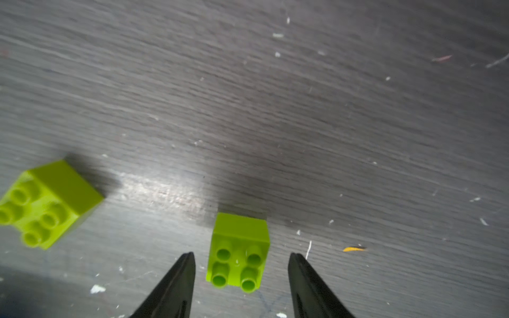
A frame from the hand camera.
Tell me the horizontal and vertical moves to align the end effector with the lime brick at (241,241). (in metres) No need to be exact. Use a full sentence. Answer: The lateral and vertical move bringing the gripper in line with the lime brick at (241,241) is 0.00m left and 0.01m up.
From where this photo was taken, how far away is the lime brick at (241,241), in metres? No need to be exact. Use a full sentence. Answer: The lime brick at (241,241) has a depth from the camera of 0.09m.
